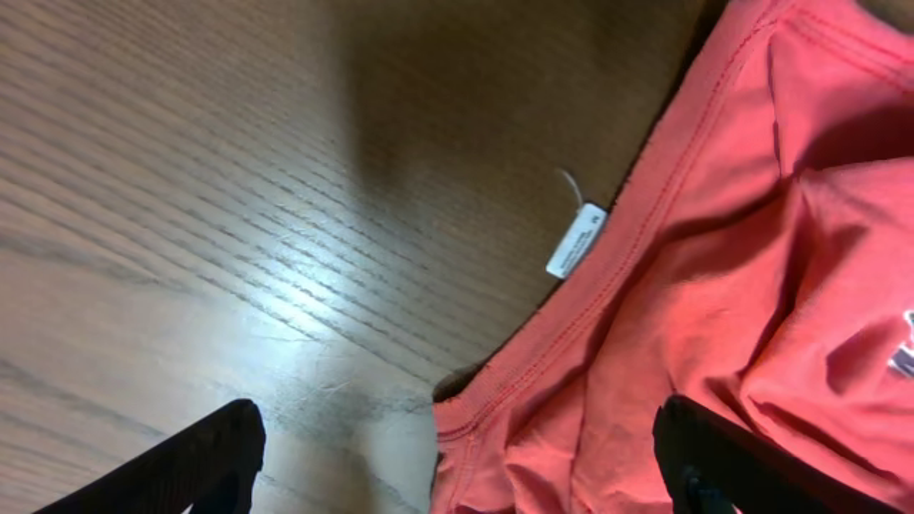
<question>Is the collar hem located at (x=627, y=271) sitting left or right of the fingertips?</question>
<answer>right</answer>
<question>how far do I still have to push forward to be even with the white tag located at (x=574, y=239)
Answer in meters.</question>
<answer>About 0.101 m.</answer>
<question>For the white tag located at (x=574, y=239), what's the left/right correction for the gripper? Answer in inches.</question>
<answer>1.8 in to the right.</answer>
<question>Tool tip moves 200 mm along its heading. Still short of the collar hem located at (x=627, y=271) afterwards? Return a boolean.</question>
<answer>false</answer>
